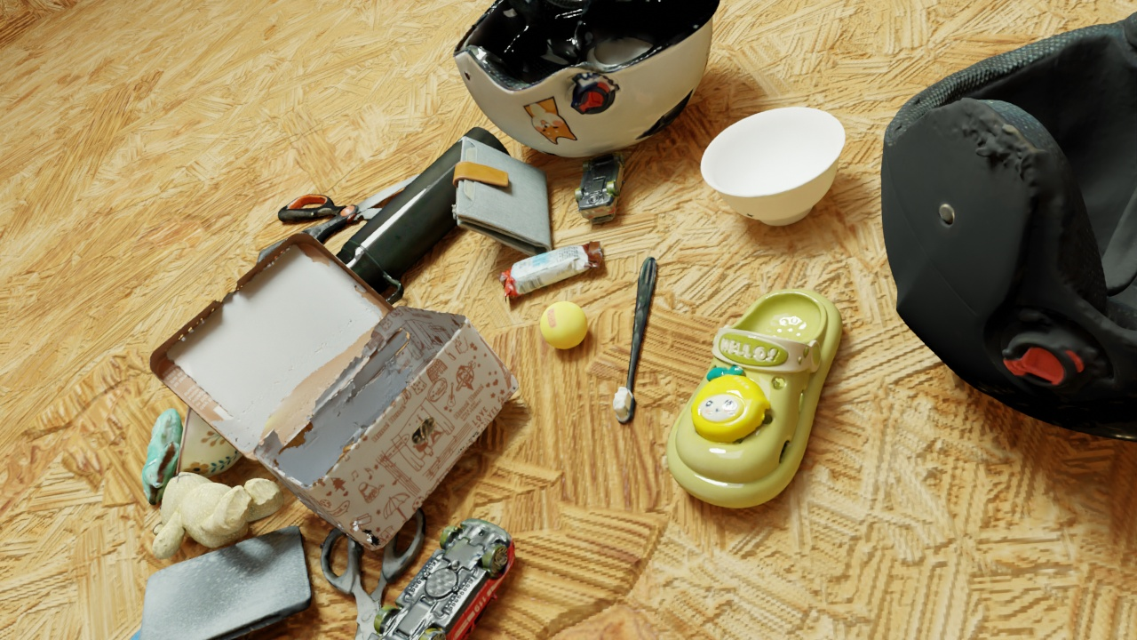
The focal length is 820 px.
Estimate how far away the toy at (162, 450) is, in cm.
76.6
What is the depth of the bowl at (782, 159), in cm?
69.7
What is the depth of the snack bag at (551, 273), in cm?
76.0
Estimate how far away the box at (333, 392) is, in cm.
67.0
